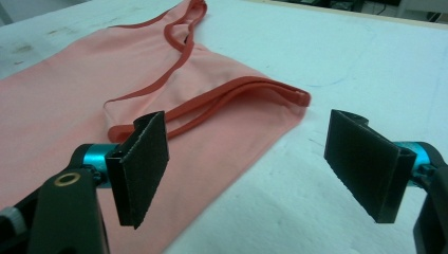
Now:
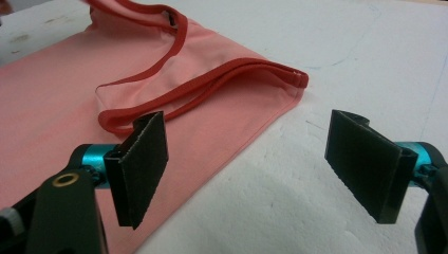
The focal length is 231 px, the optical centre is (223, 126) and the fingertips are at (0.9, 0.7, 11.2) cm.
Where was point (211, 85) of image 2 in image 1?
[217, 101]
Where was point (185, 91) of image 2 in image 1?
[191, 107]
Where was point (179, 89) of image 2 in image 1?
[185, 105]
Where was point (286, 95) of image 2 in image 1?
[290, 113]
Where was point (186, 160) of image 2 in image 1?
[195, 177]
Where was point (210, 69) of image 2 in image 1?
[216, 86]
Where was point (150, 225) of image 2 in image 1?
[161, 242]
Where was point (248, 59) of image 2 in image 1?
[253, 78]
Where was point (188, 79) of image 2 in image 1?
[194, 95]
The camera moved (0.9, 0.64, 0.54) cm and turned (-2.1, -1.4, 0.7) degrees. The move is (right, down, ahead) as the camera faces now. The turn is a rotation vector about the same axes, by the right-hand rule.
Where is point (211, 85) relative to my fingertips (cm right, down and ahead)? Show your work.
In image 1: (217, 101)
Lens distortion: small
Corrected for the turn = (217, 101) rotated by (2.1, 1.4, -0.7) degrees = (222, 92)
Parallax in x = 222 − 211 = 11 px
Pixels from centre = 222 − 223 = -1 px
Depth = (focal length × move right − pixels from centre × move ahead) ÷ parallax = (231 × 0.9 − (-1) × 0.54) ÷ 11 = (207.9 − (-0.54)) ÷ 11 = 208.44 ÷ 11 = 18.9 cm
Right of the camera = (x − centre x) × depth ÷ focal length = (211 − 223) × 18.9 ÷ 231 = -1.0 cm
Down from the camera = (y − centre y) × depth ÷ focal length = (85 − 126) × 18.9 ÷ 231 = -3.4 cm
From the fingertips = (right, down, depth) − fingertips = (-1.0, -3.4, 18.9) − (0.9, 0.7, 11.2) = (-1.9, -4.1, 7.7) cm
Between the fingers? no
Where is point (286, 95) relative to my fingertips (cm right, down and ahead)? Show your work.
In image 1: (290, 113)
Lens distortion: small, but there's too little parallax to triangulate reliably
Estimated depth ≈ 18.5 cm
Right of the camera = (x − centre x) × depth ÷ focal length = (286 − 223) × 18.5 ÷ 231 = 5.0 cm
Down from the camera = (y − centre y) × depth ÷ focal length = (95 − 126) × 18.5 ÷ 231 = -2.5 cm
From the fingertips = (right, down, depth) − fingertips = (5.0, -2.5, 18.5) − (0.9, 0.7, 11.2) = (4.1, -3.2, 7.3) cm
Between the fingers? no
